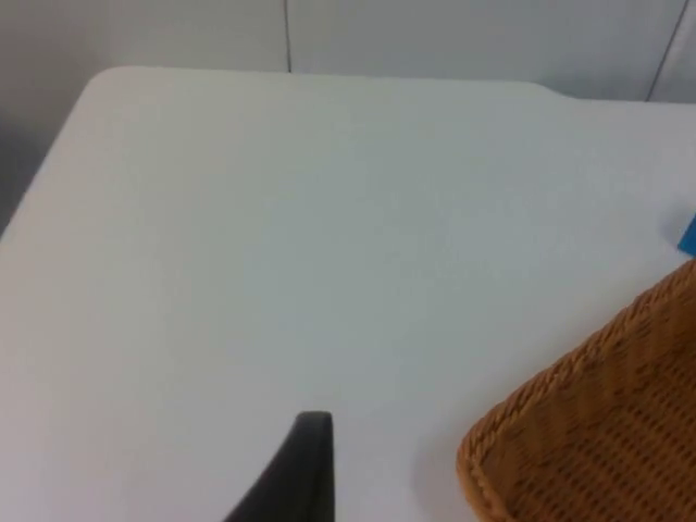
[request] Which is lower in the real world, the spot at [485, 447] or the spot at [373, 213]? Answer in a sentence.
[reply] The spot at [373, 213] is lower.
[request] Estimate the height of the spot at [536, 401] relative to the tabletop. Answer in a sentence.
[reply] Its height is 59 mm.
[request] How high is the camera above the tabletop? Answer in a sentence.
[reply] It's 412 mm up.
